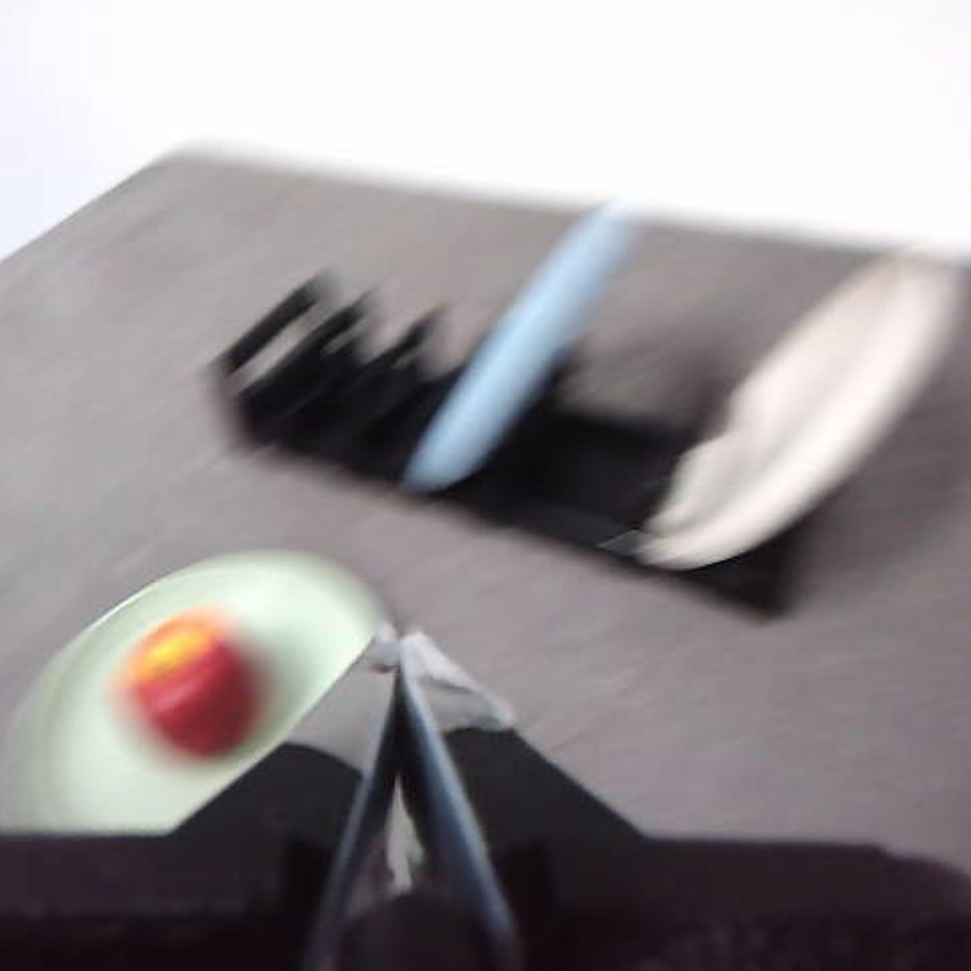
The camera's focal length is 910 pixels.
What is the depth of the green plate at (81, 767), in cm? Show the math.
Real size ≈ 23.3 cm
Edges: (7, 826), (334, 565)
Size in pixels = √((334 - 7)² + (826 - 565)²) = 418 px
Depth = focal length · real size / size in pixels = 910 · 23.3 / 418 = 50.7 cm
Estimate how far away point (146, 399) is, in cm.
74.6
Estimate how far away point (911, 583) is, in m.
0.51
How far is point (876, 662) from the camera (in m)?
0.48
